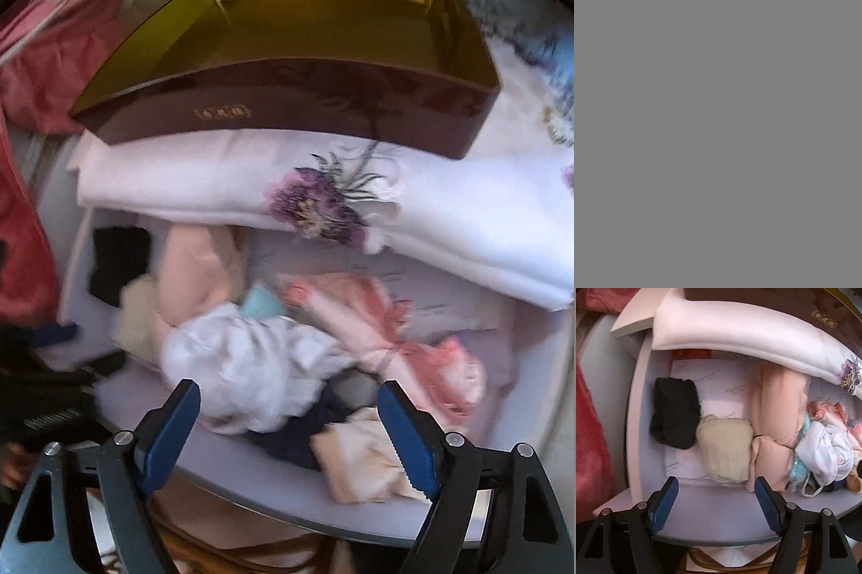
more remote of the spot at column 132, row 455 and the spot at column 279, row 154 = The spot at column 279, row 154
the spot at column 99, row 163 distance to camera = 231 mm
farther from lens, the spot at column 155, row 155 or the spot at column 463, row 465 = The spot at column 155, row 155
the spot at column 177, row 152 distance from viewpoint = 206 mm
